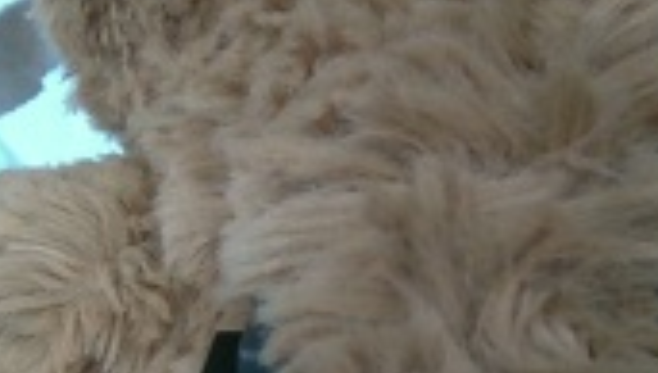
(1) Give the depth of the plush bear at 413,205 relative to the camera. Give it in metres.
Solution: about 0.082 metres
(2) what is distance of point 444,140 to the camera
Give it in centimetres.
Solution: about 8.6 centimetres
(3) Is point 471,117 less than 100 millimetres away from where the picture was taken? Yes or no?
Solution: yes
